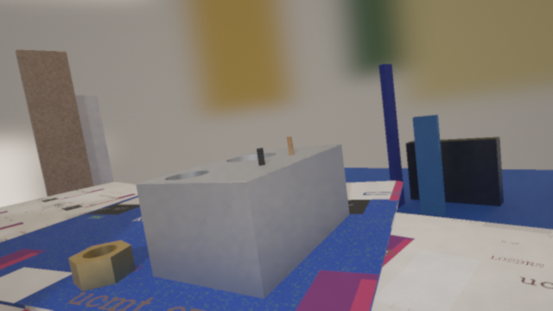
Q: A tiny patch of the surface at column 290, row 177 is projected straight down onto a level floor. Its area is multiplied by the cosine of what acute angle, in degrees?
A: 90°.
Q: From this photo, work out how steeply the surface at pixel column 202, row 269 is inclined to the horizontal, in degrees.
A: 90°.
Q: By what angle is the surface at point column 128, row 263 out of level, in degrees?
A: 90°.
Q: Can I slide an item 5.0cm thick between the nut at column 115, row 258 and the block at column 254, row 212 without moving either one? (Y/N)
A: N.
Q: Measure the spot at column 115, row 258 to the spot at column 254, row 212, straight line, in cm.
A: 12.6cm.
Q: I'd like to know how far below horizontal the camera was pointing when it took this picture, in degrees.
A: 6°.
